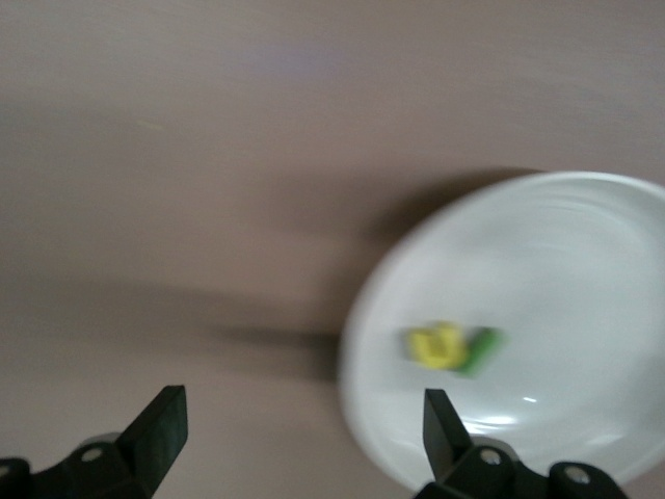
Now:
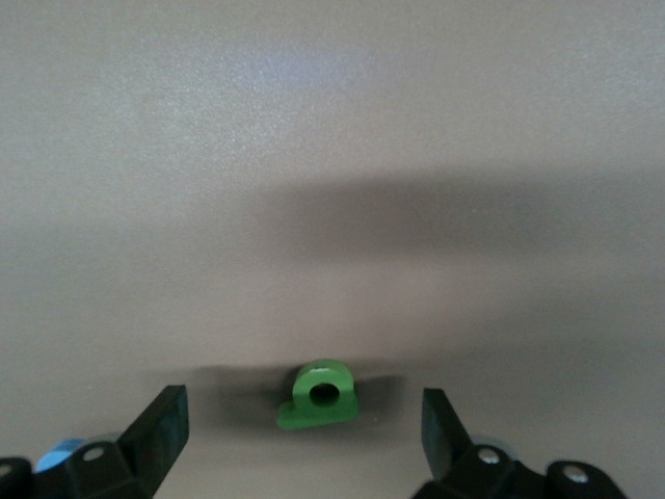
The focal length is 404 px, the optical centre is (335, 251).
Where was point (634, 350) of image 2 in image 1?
[29, 230]
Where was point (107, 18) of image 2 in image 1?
out of view
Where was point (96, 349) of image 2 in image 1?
out of view
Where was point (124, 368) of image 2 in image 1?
out of view
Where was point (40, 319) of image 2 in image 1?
out of view
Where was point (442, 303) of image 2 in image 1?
out of view
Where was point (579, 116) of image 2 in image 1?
out of view
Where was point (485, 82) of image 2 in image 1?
out of view
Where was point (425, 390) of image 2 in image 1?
on the gripper
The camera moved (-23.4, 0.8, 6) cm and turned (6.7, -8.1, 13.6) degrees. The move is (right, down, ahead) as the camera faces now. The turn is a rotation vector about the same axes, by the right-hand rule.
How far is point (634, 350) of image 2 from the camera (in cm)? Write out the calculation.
Match in image 1: (29, 230)
Lens distortion: small
Corrected for the turn = (29, 230) rotated by (-6.7, 8.1, -13.6) degrees = (116, 337)
Disparity in x = 116 - 634 = -518 px
Pixels from centre = 116 - 335 = -219 px
Depth = (focal length × move right - pixels from centre × move ahead) / disparity = (404 × (-23.4) - (-219) × 6) / (-518) = (-9453.6 - (-1314)) / (-518) = -8139.6 / (-518) = 15.7 cm
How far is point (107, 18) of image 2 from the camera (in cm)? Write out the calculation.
Match in image 1: out of view, so can't triangulate
Depth ≈ 13.6 cm
